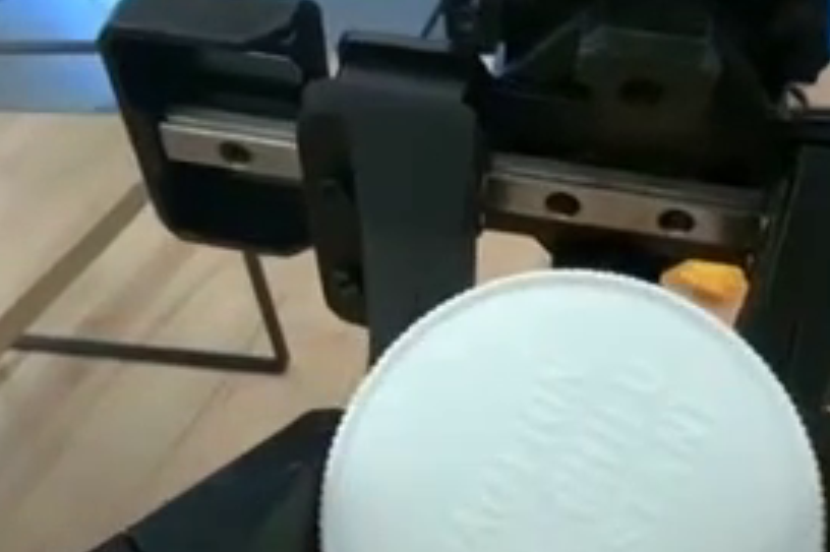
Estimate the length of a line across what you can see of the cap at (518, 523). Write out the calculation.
True span: about 4.4 cm
Edge pixels: (321, 523), (822, 523)
Span in pixels = 822 - 321 = 501 px
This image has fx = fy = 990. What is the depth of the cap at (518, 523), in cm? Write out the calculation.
Depth = focal length * true span / span in pixels = 990 * 4.4 / 501 = 8.7 cm
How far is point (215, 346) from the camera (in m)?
0.545
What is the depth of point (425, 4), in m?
2.955
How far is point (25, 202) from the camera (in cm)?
39.2
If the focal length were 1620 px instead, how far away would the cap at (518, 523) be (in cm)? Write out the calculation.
Depth = focal length * true span / span in pixels = 1620 * 4.4 / 501 = 14.2 cm
